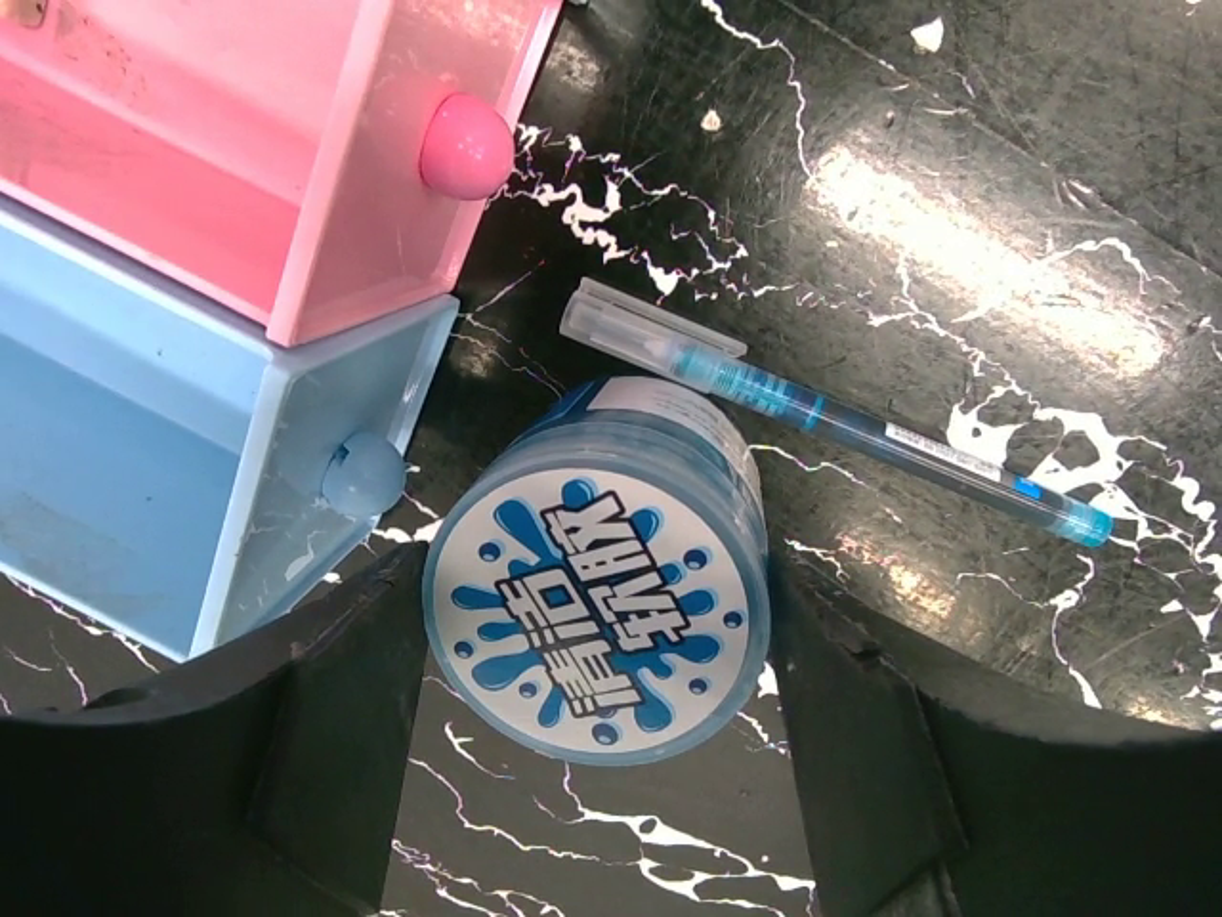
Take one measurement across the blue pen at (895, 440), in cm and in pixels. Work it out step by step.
Real span ~ 14.1 cm
Endpoints: (570, 304), (1109, 529)
Span in pixels = sqrt((1109 - 570)**2 + (529 - 304)**2) = 584 px
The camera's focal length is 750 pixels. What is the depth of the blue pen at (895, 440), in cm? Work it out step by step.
Distance from the camera = focal length * real span / span in pixels = 750 * 14.1 / 584 = 18.1 cm
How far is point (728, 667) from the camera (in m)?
0.132
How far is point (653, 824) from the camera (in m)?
0.234
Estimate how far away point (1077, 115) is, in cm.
16.0
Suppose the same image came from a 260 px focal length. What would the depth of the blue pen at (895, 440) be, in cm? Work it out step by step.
Distance from the camera = focal length * real span / span in pixels = 260 * 14.1 / 584 = 6.3 cm
